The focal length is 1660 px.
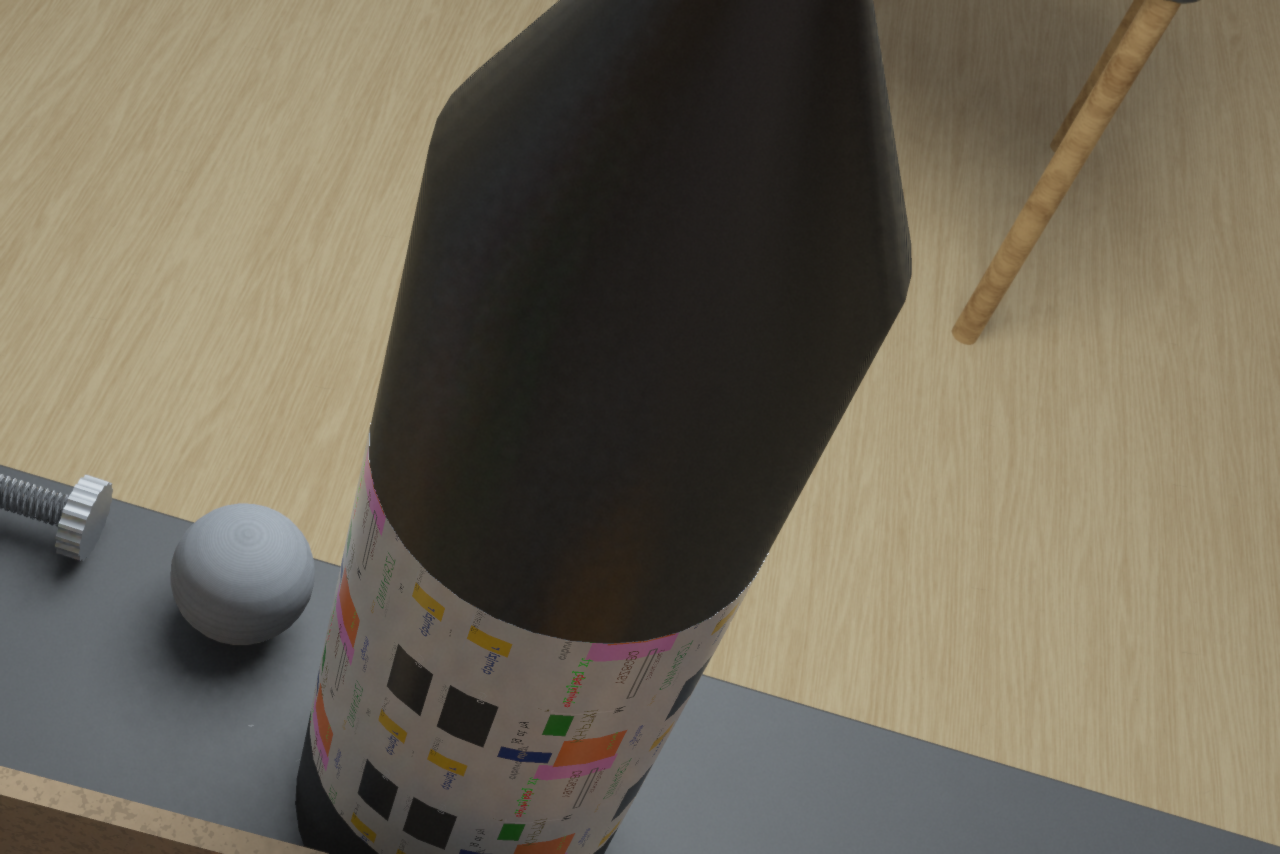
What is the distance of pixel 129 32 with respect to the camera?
1.68m

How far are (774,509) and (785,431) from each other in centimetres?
3.1

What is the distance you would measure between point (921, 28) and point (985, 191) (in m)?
0.29

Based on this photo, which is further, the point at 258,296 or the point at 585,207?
the point at 258,296

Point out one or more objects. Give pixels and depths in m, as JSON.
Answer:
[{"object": "ball", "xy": [242, 574], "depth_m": 0.450}]

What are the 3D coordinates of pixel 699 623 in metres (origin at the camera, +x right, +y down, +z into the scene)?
(0.012, 0.039, 0.331)

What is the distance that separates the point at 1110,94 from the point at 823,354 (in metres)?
1.28

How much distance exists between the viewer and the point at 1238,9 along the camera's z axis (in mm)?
2275

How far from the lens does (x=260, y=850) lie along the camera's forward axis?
14.28 inches

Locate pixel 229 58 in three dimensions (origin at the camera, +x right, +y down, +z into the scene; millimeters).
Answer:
(-419, -376, 1692)

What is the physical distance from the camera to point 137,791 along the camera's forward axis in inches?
17.42

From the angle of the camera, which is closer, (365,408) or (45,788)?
(45,788)

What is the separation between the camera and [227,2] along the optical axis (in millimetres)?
1746

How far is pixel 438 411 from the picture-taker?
294 millimetres

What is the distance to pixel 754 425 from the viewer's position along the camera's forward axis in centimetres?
27.6

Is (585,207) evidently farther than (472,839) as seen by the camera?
No

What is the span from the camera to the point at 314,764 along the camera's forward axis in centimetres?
41.8

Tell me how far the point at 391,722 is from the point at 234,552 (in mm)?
107
